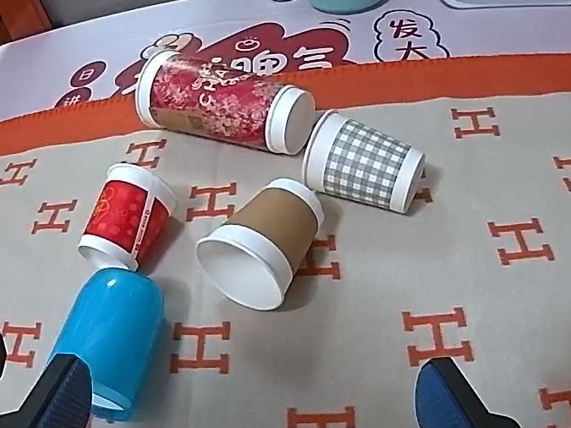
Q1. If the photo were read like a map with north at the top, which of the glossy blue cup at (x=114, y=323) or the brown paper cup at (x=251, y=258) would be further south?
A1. The glossy blue cup

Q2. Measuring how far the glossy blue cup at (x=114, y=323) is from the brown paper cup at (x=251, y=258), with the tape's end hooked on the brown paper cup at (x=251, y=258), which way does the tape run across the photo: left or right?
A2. Left

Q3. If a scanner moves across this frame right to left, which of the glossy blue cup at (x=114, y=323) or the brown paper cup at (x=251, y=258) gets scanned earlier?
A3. The brown paper cup

